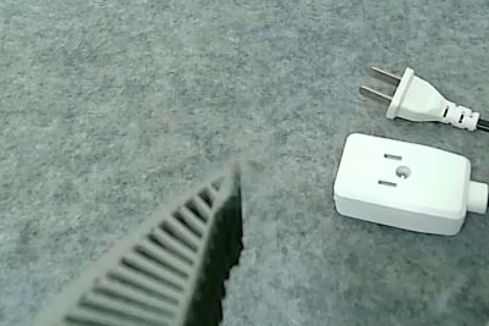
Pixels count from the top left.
Q: Of the right or left border of the picture, which does the boxy white socket sit nearer to?
A: right
Q: Would the horizontal pixel coordinate of the centre be smaller than that of the boxy white socket?
A: yes
